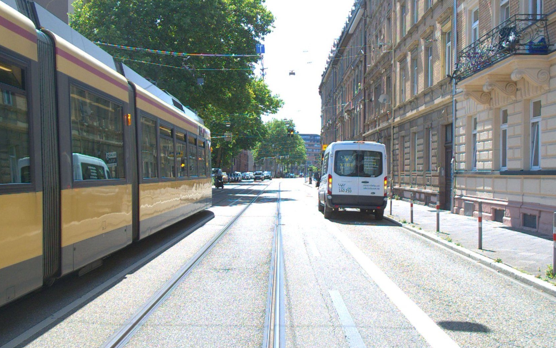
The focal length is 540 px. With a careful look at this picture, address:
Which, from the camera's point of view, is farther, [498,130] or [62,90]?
[498,130]

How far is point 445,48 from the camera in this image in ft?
72.4

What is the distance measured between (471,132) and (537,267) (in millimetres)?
10988

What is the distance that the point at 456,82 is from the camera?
66.3ft

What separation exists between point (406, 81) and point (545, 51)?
1529 cm

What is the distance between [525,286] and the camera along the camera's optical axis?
25.4 feet

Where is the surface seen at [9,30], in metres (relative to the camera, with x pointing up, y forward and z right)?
(1.28, 5.07, -2.51)

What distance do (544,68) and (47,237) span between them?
39.7 feet

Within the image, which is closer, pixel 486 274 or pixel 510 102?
pixel 486 274

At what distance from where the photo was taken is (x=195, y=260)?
9.40 meters

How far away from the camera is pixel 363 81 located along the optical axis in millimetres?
42113

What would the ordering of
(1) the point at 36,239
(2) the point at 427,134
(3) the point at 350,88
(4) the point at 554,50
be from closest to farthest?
(1) the point at 36,239 → (4) the point at 554,50 → (2) the point at 427,134 → (3) the point at 350,88

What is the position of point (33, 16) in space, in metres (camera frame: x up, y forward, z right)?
(1.66, 6.01, -2.72)

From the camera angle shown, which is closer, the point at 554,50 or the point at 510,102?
the point at 554,50

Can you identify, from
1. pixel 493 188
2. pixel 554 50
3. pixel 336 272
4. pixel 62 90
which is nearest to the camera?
pixel 62 90

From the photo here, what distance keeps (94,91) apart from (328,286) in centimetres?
410

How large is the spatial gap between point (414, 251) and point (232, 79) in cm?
2668

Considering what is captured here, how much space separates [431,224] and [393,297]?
385 inches

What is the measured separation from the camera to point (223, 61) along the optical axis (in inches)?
1400

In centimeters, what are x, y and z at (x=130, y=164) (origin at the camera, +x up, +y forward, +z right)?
(15, 924, -252)

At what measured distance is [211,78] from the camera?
34.7m

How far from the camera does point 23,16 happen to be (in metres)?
5.76

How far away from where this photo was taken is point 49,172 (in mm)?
5871
